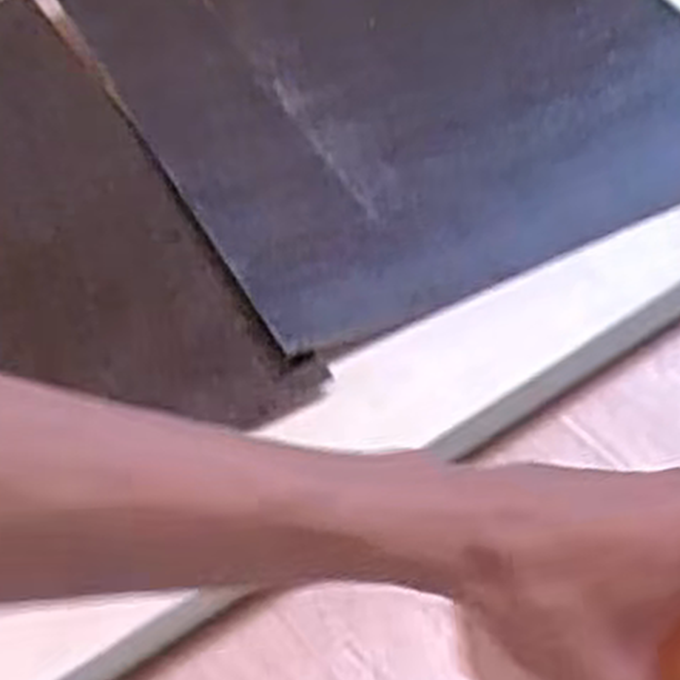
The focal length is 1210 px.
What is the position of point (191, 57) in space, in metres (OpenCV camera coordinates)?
(-0.109, -0.208, 0.893)

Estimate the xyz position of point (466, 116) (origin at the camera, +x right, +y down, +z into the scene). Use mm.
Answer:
(89, -158, 850)

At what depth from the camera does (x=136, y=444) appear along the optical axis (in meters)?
0.378

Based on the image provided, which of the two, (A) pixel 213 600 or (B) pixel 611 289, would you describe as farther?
(B) pixel 611 289

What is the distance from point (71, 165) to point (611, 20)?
1.341ft

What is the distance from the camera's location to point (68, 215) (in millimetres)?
816

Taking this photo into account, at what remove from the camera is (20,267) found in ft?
2.603

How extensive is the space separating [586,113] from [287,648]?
1.393 feet

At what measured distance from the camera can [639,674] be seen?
0.396m

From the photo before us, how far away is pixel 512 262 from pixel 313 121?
0.594 ft

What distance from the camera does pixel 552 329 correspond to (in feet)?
2.379

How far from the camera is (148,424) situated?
386 mm

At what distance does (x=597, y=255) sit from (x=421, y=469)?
0.384 meters

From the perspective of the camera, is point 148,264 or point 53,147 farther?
point 53,147

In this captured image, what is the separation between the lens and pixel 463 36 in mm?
896

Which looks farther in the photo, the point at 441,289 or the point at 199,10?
the point at 199,10

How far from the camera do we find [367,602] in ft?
2.197

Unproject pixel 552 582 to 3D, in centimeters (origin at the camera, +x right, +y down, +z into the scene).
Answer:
(7.0, 7.9, 39.4)

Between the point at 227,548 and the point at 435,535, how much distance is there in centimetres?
6.7

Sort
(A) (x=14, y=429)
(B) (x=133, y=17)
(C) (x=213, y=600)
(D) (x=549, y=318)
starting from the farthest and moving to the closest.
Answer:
(B) (x=133, y=17) > (D) (x=549, y=318) > (C) (x=213, y=600) > (A) (x=14, y=429)

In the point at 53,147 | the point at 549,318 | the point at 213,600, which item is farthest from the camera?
the point at 53,147

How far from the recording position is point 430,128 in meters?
0.843

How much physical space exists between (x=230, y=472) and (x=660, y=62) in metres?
0.598
